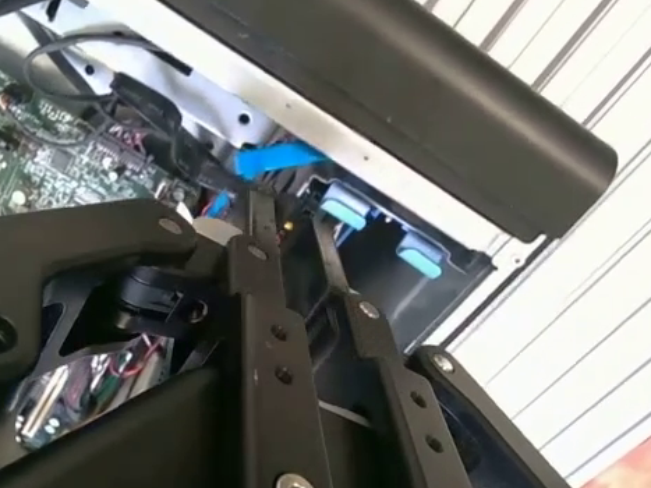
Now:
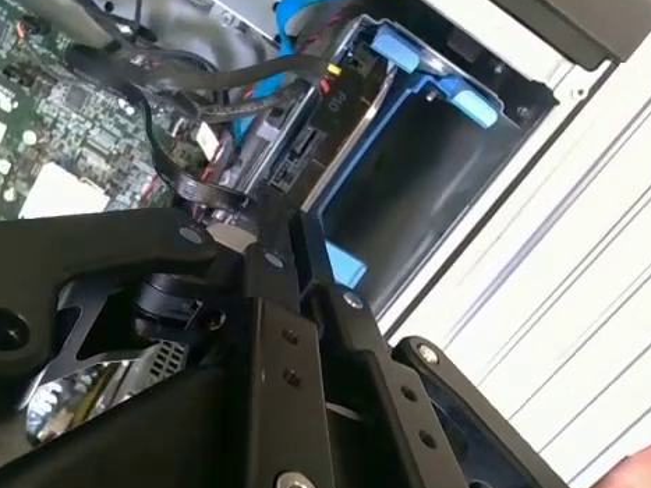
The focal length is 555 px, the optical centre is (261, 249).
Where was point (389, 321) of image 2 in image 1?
hidden
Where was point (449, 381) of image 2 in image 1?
on the gripper
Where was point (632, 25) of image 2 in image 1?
[566, 209]
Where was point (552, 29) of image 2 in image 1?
[490, 208]
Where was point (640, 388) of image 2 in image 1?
[609, 420]
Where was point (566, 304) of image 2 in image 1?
[540, 347]
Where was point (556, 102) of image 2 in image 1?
[495, 268]
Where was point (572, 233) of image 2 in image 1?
[547, 284]
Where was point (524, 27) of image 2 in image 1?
[463, 205]
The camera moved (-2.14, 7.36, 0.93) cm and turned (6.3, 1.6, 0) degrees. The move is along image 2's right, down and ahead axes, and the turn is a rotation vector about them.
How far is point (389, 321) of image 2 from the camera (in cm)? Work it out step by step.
Match in image 1: hidden, so can't triangulate
Depth by eye ≈ 21.2 cm
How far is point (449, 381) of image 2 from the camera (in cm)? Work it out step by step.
Match in image 1: it moves with the camera, so can't triangulate
Depth by eye ≈ 11.3 cm
